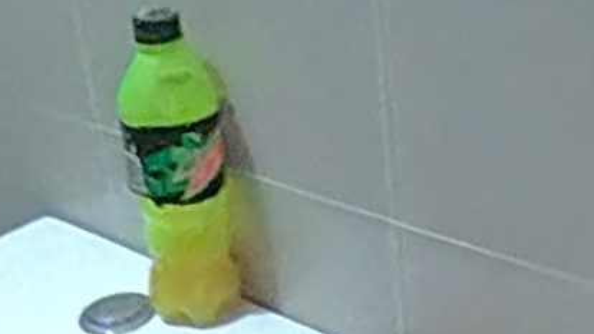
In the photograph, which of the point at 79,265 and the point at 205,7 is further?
the point at 79,265

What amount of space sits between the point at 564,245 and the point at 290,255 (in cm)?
22.7

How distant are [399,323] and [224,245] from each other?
0.140 m

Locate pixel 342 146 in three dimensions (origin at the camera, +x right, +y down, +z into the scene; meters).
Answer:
(0.029, -0.013, 0.684)

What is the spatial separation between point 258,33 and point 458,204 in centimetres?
17.7

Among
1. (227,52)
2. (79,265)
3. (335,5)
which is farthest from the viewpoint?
(79,265)

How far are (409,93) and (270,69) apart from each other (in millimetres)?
123

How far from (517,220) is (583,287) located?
2.07 inches

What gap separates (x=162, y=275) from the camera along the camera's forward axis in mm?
769

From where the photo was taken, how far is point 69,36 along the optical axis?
876 millimetres

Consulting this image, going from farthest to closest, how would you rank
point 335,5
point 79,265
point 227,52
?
point 79,265 > point 227,52 > point 335,5

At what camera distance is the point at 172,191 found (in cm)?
72.7

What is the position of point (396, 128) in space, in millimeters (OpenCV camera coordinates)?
(59, -23, 642)

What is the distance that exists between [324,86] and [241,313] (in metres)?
0.198

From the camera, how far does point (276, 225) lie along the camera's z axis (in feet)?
2.471

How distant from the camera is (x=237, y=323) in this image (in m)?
0.775

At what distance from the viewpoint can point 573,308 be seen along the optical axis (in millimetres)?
597

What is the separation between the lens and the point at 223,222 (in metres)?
0.768

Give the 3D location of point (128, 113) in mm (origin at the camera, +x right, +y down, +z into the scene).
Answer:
(-110, -34, 726)

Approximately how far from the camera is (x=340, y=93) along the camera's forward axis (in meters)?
0.668

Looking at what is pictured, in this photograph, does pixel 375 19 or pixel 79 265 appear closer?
pixel 375 19

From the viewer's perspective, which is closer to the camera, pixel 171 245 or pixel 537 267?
pixel 537 267

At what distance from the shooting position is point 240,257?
0.785 meters
